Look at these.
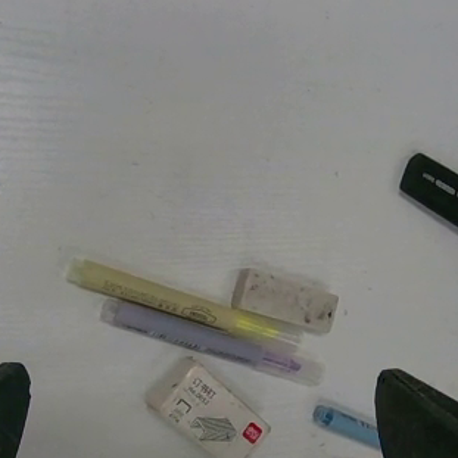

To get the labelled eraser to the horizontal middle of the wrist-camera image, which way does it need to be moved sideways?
Left

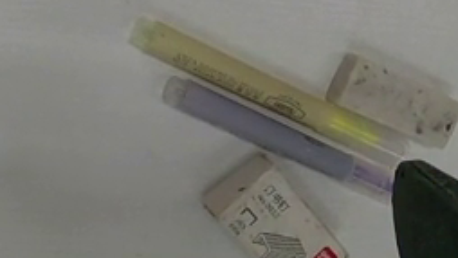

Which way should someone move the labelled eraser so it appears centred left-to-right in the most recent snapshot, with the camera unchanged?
Left

